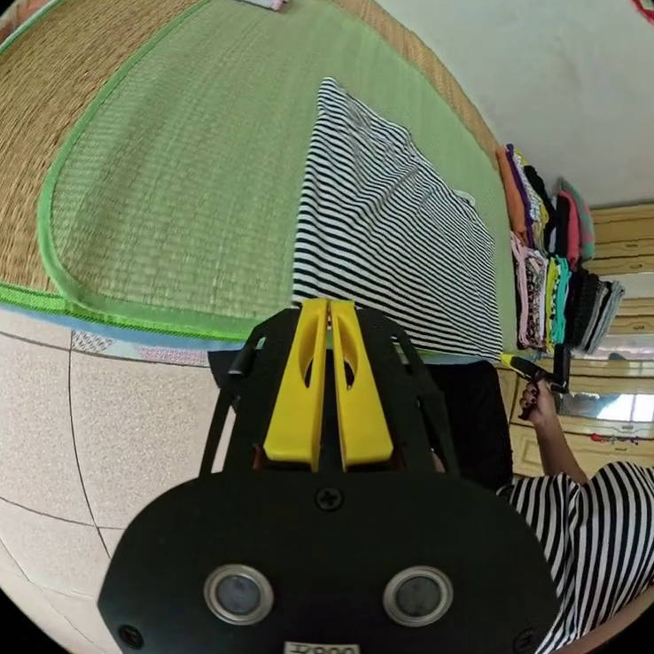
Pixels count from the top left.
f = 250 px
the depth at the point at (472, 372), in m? 0.720 meters from the camera.
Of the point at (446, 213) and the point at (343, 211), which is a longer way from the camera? The point at (446, 213) lies farther out.
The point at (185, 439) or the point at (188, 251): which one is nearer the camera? The point at (188, 251), it seems.
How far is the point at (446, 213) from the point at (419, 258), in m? About 0.203 meters, straight-line.
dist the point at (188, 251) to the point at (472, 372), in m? Just about 0.817 meters.
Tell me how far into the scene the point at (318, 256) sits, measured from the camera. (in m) 0.322 meters, roughly.
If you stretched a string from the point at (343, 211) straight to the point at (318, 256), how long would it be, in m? Straight line: 0.093 meters.
